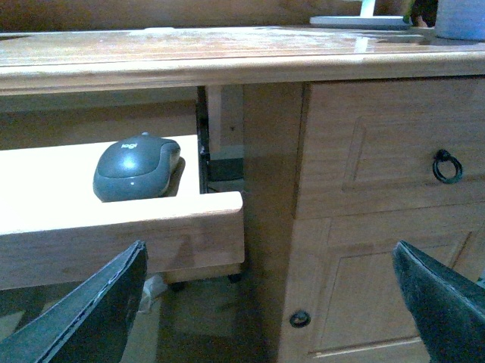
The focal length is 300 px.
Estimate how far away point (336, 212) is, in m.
0.445
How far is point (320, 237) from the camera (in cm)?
47.3
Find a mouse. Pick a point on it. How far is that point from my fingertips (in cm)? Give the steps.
Where the fingertips would meet: at (266, 252), depth ≈ 10.0 cm
Mouse: at (136, 166), depth ≈ 21.0 cm
Forward = object depth - fingertip depth = 21.0 - 10.0 = 11.0 cm
Right of the fingertips ≈ -8.2 cm
Down from the fingertips ≈ -3.5 cm
Straight-line distance = sqrt(forward^2 + right^2 + down^2) = sqrt(11.0^2 + (-8.2)^2 + (-3.5)^2) = 14.2 cm
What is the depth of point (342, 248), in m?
0.493
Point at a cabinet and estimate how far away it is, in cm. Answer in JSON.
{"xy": [379, 220], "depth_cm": 46.8}
